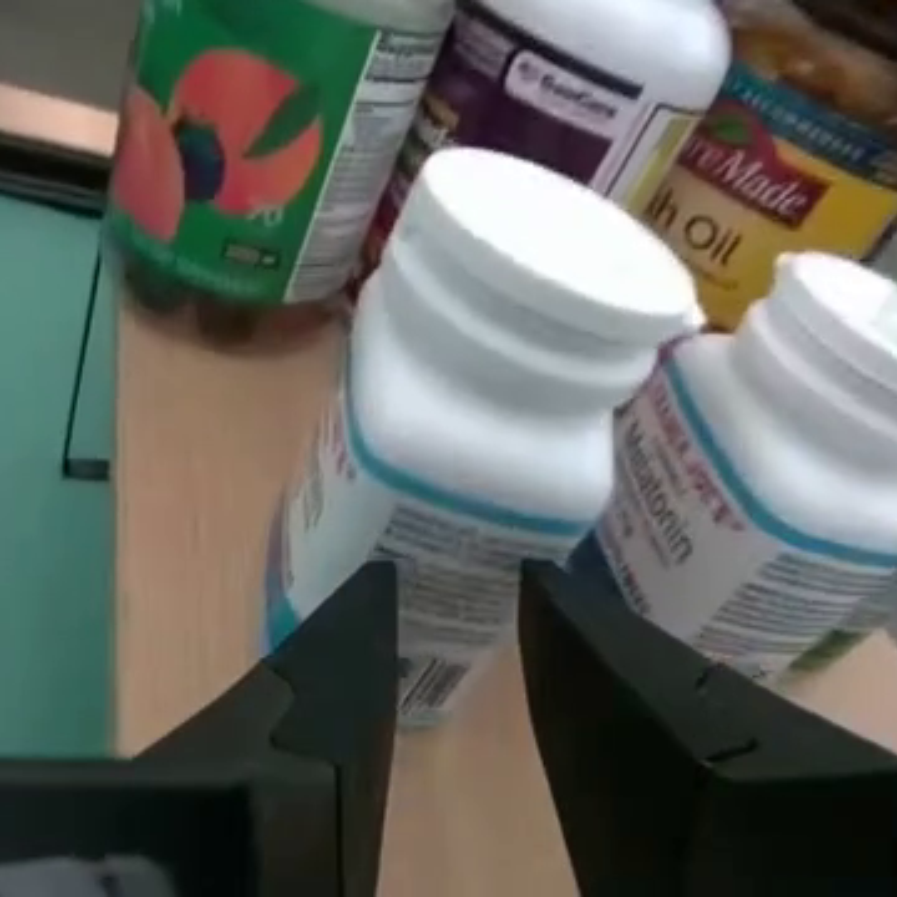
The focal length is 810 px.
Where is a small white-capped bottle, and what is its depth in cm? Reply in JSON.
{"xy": [526, 302], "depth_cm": 9.2}
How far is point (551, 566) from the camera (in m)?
0.101
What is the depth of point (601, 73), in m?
0.162
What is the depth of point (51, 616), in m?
0.292
